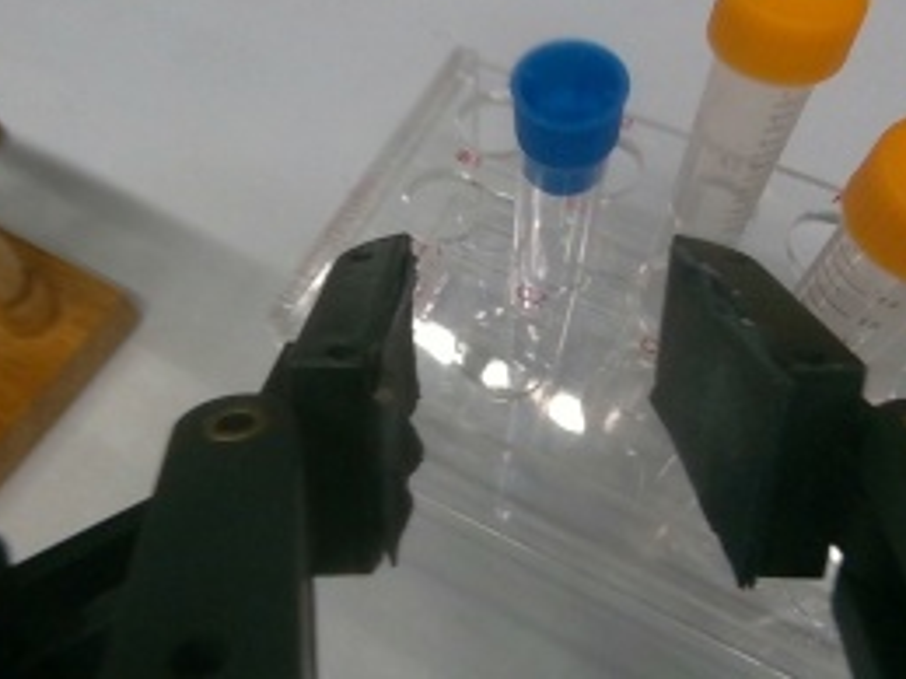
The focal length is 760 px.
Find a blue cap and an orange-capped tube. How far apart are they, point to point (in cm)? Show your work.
Blue cap: at (571, 78), depth ≈ 10.6 cm
Orange-capped tube: at (788, 19), depth ≈ 10.7 cm
Difference in the image plane ≈ 3.2 cm
Depth difference = 10.7 − 10.6 = 0.1 cm
Distance = √(difference in the image plane² + depth difference²) = √(3.2² + 0.1²) = 3.2 cm
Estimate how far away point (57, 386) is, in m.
0.194
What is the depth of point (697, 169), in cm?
14.2
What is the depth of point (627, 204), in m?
0.152
